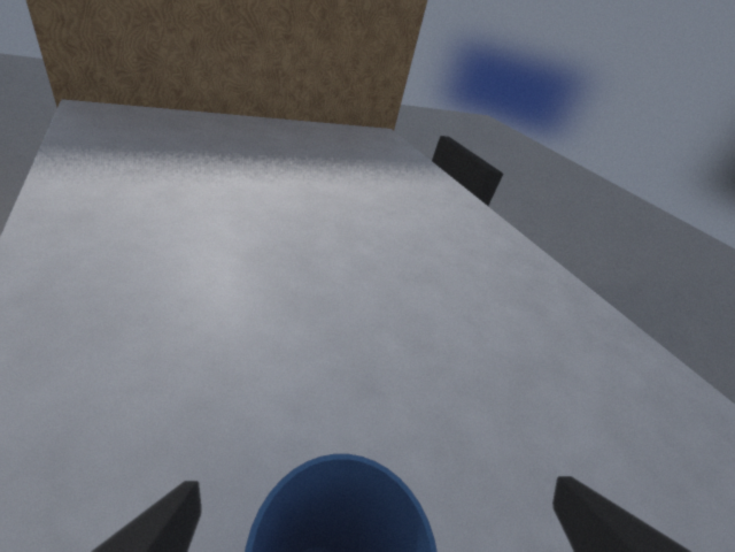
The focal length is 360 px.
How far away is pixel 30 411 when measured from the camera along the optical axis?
27.4cm

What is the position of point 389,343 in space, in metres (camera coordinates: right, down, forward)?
(0.025, 0.076, 0.409)

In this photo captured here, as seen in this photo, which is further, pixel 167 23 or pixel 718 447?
pixel 167 23

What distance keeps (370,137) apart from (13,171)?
2.00 meters

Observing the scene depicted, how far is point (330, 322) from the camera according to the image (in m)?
0.41

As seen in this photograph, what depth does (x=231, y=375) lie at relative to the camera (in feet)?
1.10

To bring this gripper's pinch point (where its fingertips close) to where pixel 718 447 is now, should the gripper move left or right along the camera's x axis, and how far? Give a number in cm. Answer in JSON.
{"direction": "right", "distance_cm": 38.1}

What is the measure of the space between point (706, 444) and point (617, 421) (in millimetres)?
104

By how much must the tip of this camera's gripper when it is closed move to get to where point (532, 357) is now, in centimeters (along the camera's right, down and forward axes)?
(19.9, 4.4, 35.0)

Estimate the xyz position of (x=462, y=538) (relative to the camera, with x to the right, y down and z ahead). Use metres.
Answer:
(0.071, 0.198, 0.272)

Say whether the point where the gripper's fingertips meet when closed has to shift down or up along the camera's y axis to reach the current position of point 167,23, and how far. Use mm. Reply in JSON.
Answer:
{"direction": "up", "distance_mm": 560}

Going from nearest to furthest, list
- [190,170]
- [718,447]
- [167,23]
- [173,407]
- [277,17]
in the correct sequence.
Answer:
[173,407], [718,447], [190,170], [167,23], [277,17]

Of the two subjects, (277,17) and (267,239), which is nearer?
(267,239)

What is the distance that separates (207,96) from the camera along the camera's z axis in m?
0.83

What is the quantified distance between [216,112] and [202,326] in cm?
68.3

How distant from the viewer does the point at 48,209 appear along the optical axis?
0.46m

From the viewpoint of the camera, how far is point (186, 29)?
738mm

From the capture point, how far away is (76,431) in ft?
0.89

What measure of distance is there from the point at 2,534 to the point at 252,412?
0.16 metres

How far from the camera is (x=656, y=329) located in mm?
1998

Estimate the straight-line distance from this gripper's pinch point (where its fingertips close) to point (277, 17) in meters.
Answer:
0.95

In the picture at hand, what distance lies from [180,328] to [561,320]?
19.26 inches

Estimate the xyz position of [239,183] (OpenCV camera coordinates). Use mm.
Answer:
(-220, -159, 619)

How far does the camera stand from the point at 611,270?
2435 mm

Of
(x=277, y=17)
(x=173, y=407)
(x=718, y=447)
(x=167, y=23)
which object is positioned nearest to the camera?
(x=173, y=407)

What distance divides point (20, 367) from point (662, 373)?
0.70 m
